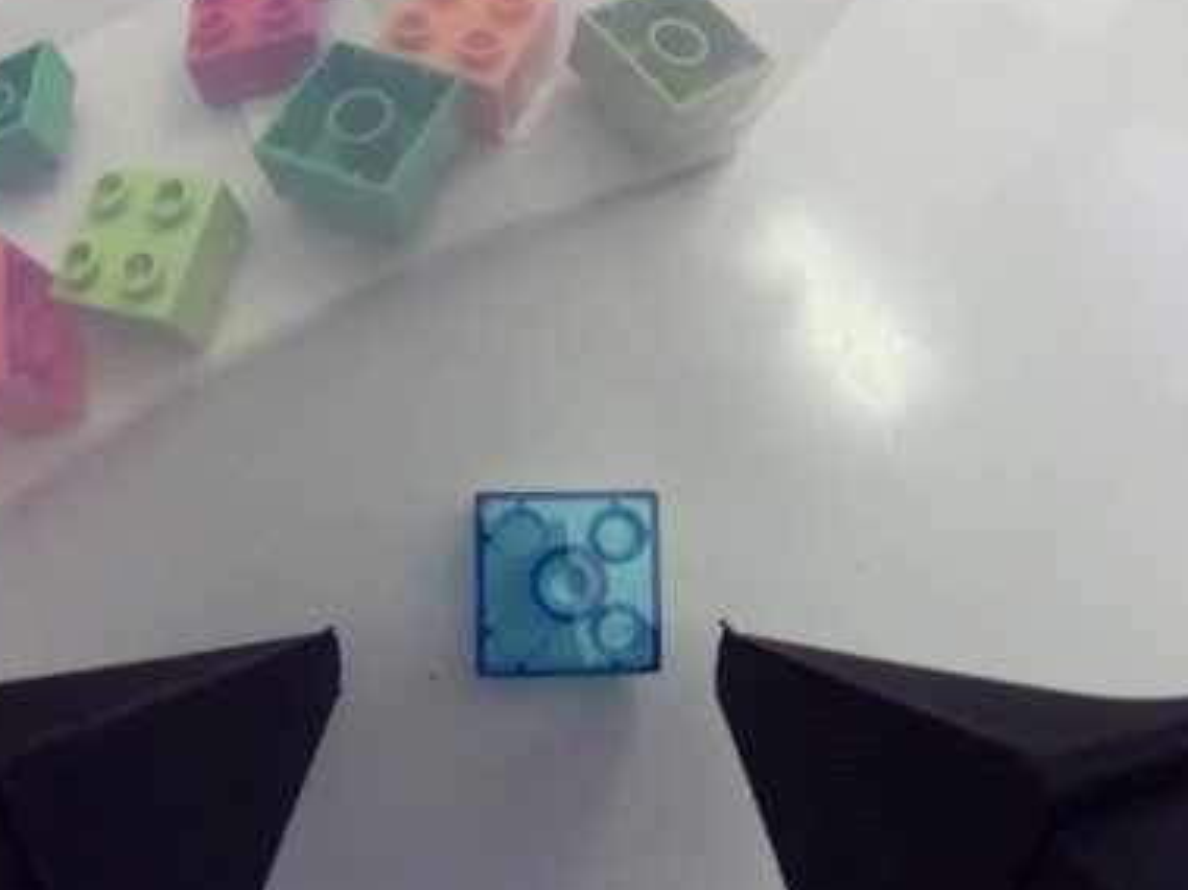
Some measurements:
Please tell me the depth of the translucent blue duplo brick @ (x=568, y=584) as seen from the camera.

0.116 m

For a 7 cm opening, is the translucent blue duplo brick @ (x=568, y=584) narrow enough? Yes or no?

Yes

